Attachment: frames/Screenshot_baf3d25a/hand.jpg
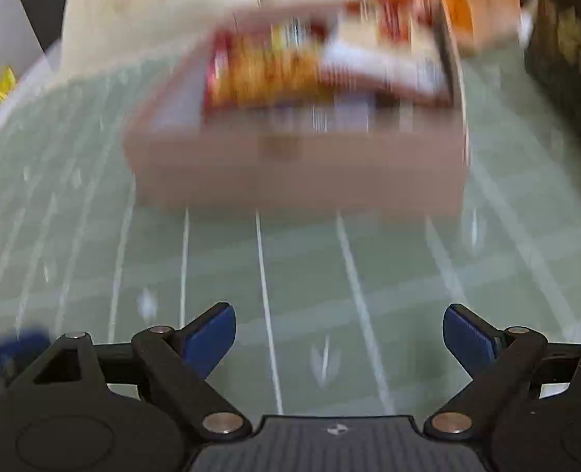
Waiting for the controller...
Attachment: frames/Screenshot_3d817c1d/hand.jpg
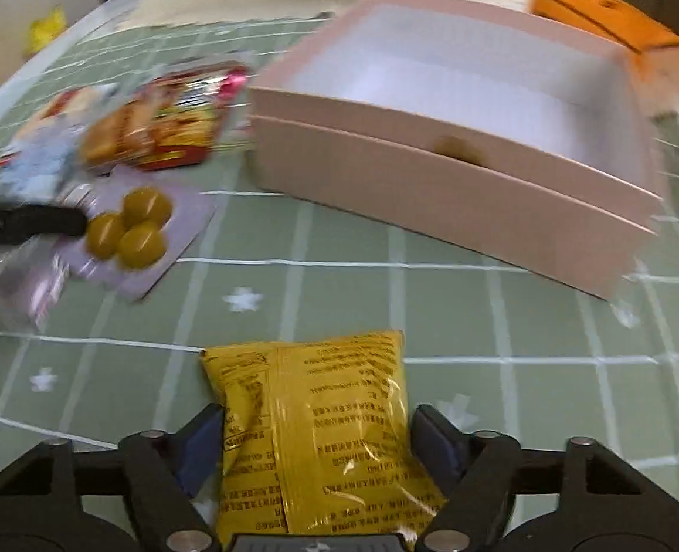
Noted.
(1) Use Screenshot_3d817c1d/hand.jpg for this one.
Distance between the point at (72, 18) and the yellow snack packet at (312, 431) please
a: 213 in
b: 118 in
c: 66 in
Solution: b: 118 in
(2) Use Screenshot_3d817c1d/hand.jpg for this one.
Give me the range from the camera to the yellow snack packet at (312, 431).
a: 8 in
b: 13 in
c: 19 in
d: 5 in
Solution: d: 5 in
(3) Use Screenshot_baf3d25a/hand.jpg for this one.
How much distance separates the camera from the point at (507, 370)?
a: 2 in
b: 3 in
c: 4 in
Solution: b: 3 in
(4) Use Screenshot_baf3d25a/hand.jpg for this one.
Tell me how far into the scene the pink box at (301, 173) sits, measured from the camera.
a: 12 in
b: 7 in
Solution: b: 7 in
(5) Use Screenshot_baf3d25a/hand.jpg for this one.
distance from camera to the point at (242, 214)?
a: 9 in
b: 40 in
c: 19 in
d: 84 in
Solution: a: 9 in
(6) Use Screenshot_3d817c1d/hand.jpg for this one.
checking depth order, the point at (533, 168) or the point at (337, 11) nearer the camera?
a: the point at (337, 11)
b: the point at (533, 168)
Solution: b: the point at (533, 168)
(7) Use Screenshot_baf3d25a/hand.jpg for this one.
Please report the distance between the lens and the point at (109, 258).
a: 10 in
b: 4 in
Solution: a: 10 in
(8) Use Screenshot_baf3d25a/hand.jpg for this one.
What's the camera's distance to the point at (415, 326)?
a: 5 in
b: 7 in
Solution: b: 7 in
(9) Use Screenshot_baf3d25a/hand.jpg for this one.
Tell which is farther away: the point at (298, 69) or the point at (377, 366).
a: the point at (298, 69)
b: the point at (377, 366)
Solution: a: the point at (298, 69)
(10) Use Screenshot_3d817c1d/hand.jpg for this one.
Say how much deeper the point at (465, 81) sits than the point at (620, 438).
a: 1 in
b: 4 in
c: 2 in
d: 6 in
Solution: d: 6 in
